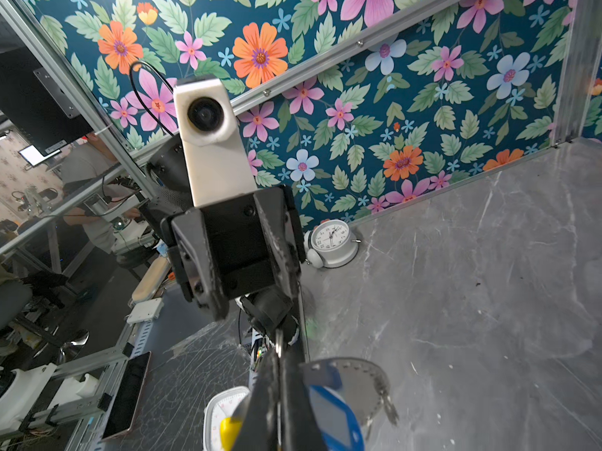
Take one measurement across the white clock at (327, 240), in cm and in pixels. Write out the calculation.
Physical size: about 11.5 cm
Opposite edges: (319, 225), (341, 265)
Apparent size = sqrt((341 - 319)^2 + (265 - 225)^2) = 46 px
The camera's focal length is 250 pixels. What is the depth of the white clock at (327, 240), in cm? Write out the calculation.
Depth = focal length * physical size / apparent size = 250 * 11.5 / 46 = 62.5 cm
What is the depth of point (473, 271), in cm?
47.6
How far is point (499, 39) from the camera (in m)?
0.545
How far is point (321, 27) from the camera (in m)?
0.523
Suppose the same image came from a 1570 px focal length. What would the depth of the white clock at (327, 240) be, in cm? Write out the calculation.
Depth = focal length * physical size / apparent size = 1570 * 11.5 / 46 = 392.5 cm
